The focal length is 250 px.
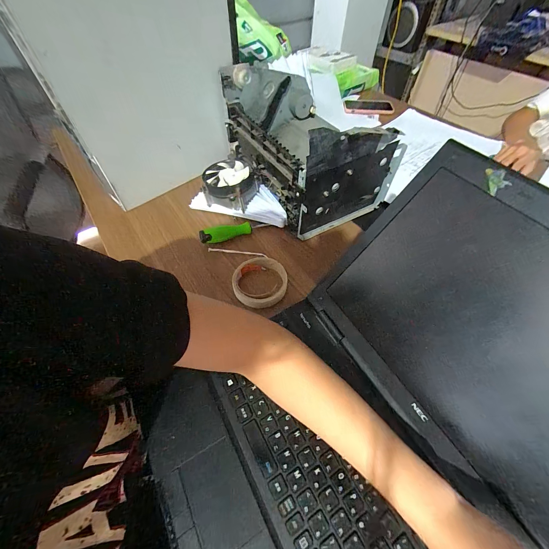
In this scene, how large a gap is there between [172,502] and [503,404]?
50.3 centimetres

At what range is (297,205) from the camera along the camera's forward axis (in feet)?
1.530

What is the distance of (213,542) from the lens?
234mm

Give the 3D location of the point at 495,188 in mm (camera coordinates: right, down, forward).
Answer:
(211, -82, 242)

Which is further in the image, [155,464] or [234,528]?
[155,464]

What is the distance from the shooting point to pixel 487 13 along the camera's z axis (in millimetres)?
1267

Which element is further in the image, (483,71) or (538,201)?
(483,71)

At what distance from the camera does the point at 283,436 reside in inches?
11.07

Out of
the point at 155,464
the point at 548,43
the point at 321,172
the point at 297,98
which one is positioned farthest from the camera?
the point at 548,43

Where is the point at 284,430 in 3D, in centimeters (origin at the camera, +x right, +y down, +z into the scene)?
(1.2, 17.4, 28.4)

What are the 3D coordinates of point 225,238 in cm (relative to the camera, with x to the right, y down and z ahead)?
(-9.2, -6.9, 48.2)

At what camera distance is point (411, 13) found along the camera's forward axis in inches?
57.32

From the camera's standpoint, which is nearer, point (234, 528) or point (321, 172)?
point (234, 528)

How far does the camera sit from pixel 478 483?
0.238 metres

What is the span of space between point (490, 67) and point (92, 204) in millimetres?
1895

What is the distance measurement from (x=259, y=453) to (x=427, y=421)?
0.181 meters

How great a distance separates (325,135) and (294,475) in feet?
1.353

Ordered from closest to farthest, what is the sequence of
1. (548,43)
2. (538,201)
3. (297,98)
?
(538,201)
(297,98)
(548,43)

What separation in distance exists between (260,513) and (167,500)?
3.65 inches

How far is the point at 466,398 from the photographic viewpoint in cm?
44.3

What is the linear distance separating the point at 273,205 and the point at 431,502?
460mm

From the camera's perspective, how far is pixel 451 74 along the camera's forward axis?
1392 millimetres

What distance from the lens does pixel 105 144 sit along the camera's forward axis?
0.562 metres
